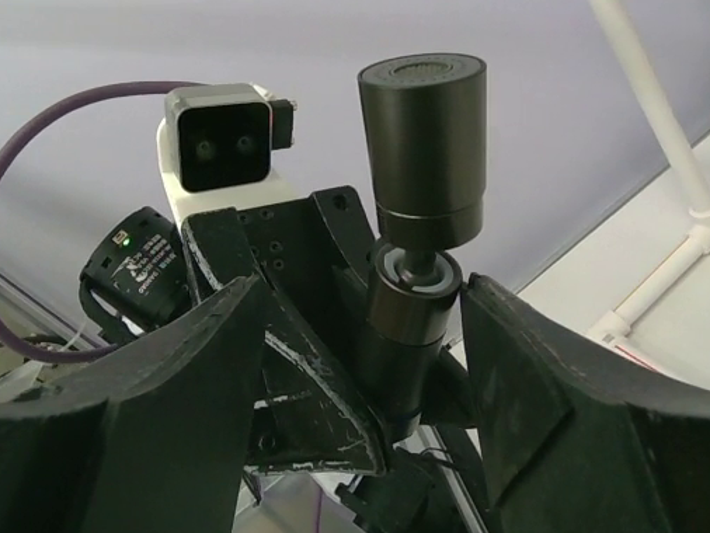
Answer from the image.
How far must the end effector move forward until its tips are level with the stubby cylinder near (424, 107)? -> 8 millimeters
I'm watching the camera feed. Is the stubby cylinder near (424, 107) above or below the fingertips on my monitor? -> Above
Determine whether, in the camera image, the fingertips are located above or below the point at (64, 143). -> Below
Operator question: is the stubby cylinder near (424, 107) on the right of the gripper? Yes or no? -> Yes
